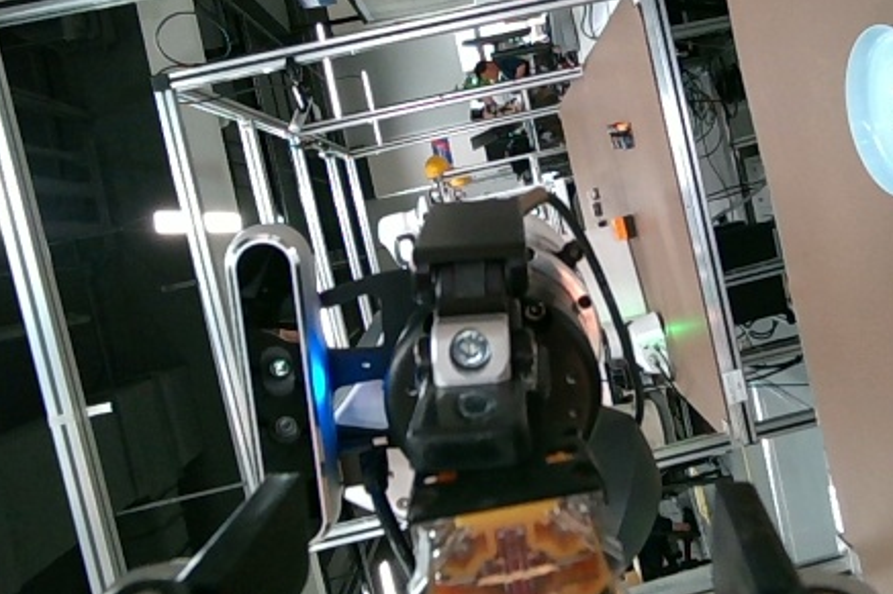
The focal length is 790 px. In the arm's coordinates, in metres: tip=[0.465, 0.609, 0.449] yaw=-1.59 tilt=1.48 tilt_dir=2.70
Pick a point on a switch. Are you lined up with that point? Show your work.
Switch: at (515, 574)
Spot straight below the gripper: right of the image
Error right in the image: about 0.010 m (measured in the arm's xy plane; from this camera angle, the point appears left of the landing spot)
Error up in the image: about 0.025 m
Image right, in the arm's axes = (cos(yaw), sin(yaw)) = (cos(-1.59), sin(-1.59)) = (-0.019, -1.000)
Image up, in the arm's axes = (-sin(yaw), cos(yaw)) = (1.000, -0.019)
Move = error right * image right + error up * image up = 0.010 * (-0.019, -1.000) + 0.025 * (1.000, -0.019) = (0.025, -0.010) m
New position = tip + move = (0.465, 0.609) + (0.025, -0.010) = (0.490, 0.599) m
Length of the move = sqrt(0.025^2 + (-0.010)^2) = 0.027 m
Lined up (within 0.02 m)? 0.027 >= 0.02, so no
